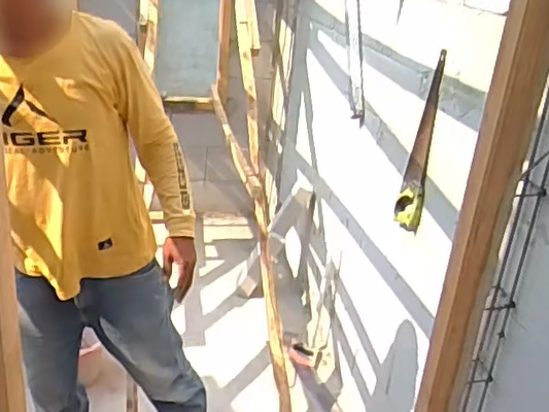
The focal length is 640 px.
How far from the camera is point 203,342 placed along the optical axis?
2477 millimetres

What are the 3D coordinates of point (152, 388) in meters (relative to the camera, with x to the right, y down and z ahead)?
(-0.313, 0.472, 1.623)

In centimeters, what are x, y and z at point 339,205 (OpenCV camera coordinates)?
(24.9, -0.2, 246.3)

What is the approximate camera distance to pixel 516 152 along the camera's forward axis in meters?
0.926

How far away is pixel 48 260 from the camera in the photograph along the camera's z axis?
137.4cm

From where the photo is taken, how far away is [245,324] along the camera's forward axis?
2.547m

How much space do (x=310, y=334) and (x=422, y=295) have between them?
2.751ft

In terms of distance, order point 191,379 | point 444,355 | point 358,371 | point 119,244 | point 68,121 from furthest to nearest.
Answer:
point 358,371, point 191,379, point 119,244, point 68,121, point 444,355

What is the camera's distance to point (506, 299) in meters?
1.403

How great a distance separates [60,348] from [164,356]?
25.7 cm

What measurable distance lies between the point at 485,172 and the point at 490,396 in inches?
27.37

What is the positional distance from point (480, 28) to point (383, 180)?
607 millimetres

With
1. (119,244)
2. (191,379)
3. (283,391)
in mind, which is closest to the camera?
(119,244)

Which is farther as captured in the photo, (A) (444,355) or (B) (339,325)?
(B) (339,325)

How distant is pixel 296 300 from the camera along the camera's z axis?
9.131 feet

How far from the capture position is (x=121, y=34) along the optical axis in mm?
1273

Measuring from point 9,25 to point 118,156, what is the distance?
345 millimetres

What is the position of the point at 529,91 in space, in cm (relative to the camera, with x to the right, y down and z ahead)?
(35.3, -15.9, 90.1)

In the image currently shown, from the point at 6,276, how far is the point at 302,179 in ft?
5.866

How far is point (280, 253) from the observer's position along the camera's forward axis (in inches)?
115.50

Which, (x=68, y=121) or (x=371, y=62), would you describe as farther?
(x=371, y=62)

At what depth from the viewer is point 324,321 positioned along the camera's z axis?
248.1 centimetres

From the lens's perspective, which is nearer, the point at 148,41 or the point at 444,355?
the point at 444,355
